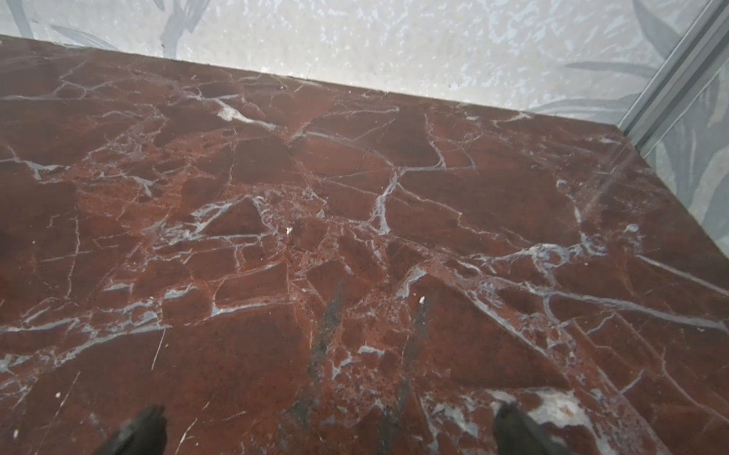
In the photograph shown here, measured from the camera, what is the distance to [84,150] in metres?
0.26

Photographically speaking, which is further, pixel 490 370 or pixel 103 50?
pixel 103 50

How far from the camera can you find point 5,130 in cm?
25.9

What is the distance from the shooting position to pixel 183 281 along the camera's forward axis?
19.5cm

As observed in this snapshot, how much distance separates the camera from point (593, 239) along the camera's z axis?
0.29 m

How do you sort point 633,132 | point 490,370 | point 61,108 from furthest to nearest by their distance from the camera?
point 633,132, point 61,108, point 490,370

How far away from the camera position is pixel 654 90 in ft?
1.39

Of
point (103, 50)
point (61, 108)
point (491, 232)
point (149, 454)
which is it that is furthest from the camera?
point (103, 50)

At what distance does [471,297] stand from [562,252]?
0.09 metres

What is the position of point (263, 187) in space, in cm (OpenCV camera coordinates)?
(-8.4, -3.0, 26.4)

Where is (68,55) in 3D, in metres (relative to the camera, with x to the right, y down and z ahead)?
(-0.357, -0.195, 0.362)

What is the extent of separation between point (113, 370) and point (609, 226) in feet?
1.21

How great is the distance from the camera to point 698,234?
0.31m

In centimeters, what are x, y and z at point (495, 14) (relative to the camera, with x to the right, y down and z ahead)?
(14.3, -22.3, 39.5)

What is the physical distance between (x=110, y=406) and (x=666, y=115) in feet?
1.90

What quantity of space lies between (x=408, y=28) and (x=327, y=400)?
391 mm

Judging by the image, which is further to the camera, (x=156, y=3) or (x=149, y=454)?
(x=156, y=3)

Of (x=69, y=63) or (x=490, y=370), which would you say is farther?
(x=69, y=63)

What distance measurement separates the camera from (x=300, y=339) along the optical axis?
185 millimetres

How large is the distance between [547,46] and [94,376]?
509mm

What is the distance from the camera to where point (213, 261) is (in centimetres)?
20.8

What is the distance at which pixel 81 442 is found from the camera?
0.13m

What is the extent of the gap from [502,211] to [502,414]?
0.717ft
